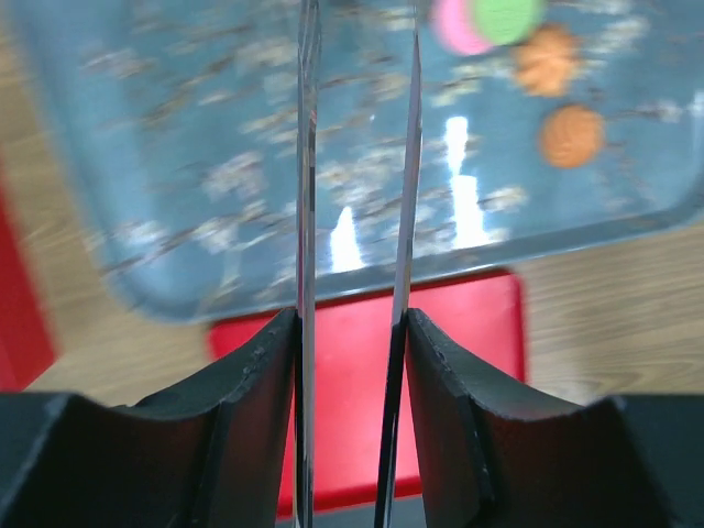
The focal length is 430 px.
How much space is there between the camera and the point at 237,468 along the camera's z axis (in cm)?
7.5

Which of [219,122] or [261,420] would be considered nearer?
[261,420]

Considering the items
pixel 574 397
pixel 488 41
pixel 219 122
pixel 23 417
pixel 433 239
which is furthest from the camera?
pixel 574 397

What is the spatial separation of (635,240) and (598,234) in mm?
39

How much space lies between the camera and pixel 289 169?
11.60 inches

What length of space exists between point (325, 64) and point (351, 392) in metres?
0.251

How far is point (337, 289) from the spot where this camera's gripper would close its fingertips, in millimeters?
172

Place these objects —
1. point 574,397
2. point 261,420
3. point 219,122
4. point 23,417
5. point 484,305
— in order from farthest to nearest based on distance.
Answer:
point 574,397
point 484,305
point 219,122
point 261,420
point 23,417

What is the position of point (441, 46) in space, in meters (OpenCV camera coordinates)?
(0.055, -0.141, 0.273)

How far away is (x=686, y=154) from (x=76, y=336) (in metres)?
0.478

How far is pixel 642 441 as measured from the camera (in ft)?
0.104

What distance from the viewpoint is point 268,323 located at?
12.7cm

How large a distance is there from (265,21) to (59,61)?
132 mm

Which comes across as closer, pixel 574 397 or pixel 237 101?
pixel 237 101

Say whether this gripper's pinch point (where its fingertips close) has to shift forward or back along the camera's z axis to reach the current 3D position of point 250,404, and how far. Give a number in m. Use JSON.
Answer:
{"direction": "back", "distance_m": 0.065}

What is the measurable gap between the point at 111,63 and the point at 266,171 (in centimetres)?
11.5

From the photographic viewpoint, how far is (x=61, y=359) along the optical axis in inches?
13.33

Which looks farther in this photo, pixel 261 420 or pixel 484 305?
pixel 484 305

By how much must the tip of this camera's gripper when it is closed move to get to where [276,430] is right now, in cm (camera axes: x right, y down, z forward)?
(-1.9, 2.5, -3.8)

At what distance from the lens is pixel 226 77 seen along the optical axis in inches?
10.78

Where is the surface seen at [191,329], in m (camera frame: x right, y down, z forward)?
(-0.129, 0.049, 0.336)

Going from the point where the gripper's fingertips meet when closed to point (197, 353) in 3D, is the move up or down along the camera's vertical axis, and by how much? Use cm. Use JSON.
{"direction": "down", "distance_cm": 5.2}

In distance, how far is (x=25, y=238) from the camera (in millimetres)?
306

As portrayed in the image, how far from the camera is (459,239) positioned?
318 millimetres

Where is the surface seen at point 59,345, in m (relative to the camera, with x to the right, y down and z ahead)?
(-0.233, 0.062, 0.335)

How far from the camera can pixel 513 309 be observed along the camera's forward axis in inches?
13.52

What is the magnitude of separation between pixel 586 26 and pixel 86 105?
12.89 inches
